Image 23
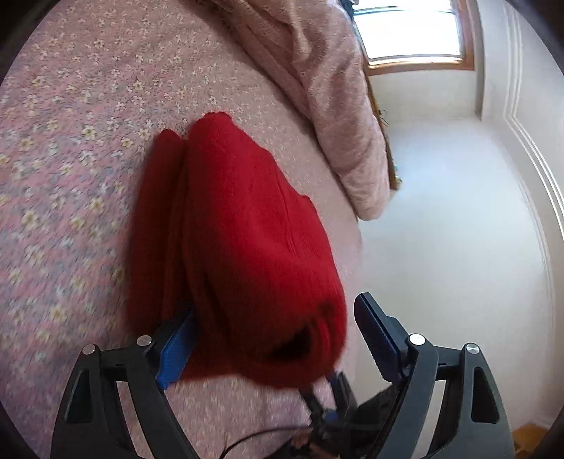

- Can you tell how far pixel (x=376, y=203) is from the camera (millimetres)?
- 890 millimetres from the camera.
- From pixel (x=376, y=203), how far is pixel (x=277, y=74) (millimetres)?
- About 735 millimetres, straight-line.
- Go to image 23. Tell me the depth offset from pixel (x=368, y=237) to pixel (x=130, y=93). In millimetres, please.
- That's about -1896 millimetres.
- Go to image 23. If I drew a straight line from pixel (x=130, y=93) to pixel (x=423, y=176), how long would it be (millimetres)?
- Somewhere around 2532 millimetres.
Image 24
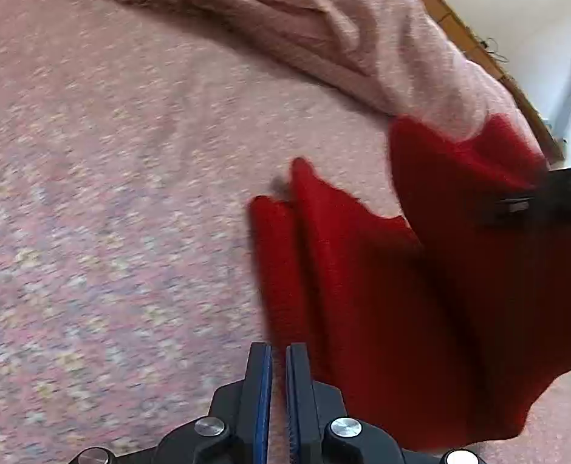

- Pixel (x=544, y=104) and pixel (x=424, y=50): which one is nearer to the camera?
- That would be pixel (x=424, y=50).
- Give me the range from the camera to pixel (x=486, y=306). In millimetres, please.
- Depth: 241 millimetres.
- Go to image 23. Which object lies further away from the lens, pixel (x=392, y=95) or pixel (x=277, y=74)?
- I'd go with pixel (x=392, y=95).
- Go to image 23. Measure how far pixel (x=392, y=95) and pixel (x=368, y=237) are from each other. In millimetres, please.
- Looks like 1876 millimetres.
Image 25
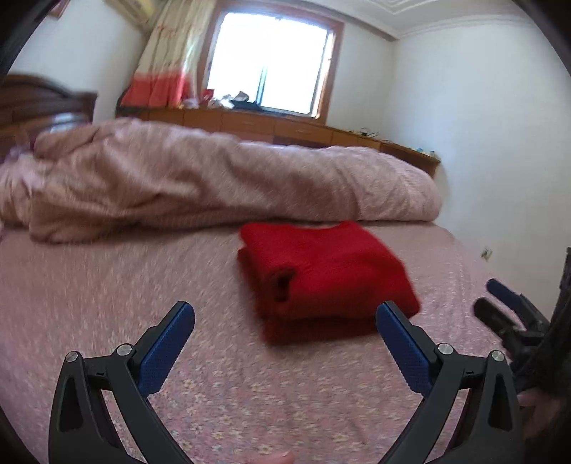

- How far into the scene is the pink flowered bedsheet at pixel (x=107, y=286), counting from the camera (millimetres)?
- Approximately 243 millimetres.
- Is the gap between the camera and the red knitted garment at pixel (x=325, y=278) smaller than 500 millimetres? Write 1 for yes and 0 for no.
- 1
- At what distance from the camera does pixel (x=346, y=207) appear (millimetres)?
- Close to 530 millimetres.
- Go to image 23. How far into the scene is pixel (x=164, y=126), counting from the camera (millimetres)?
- Depth: 148 millimetres.
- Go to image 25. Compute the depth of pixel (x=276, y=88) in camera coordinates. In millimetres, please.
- About 2211 millimetres from the camera.
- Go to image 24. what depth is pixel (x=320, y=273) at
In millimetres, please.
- That's 242 millimetres.
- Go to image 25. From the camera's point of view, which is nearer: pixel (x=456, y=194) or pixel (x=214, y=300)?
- It's pixel (x=214, y=300).
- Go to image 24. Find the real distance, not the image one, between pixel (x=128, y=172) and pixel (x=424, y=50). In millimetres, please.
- ~449 millimetres
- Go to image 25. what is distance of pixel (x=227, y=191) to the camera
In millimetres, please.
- Roughly 395 millimetres.
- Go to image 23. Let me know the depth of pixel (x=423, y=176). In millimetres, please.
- 1939 millimetres, roughly.
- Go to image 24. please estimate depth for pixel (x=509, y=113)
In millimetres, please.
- Its depth is about 747 millimetres.
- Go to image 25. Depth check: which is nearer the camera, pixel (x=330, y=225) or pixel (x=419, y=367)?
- Pixel (x=419, y=367) is nearer the lens.
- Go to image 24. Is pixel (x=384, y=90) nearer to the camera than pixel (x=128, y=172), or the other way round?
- The closer one is pixel (x=128, y=172).
